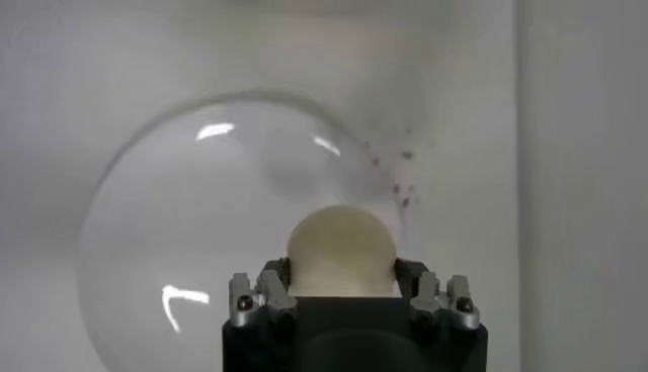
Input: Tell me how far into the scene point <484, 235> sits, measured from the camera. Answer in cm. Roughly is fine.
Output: I'd estimate 37cm.
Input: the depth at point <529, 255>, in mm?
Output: Estimated at 377mm.
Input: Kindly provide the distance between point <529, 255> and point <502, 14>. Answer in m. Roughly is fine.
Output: About 0.28m apart.
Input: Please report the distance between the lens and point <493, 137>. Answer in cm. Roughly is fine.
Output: 38cm or so.
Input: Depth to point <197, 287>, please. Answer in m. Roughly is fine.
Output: Roughly 0.31m from the viewpoint.
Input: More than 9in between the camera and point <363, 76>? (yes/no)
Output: yes
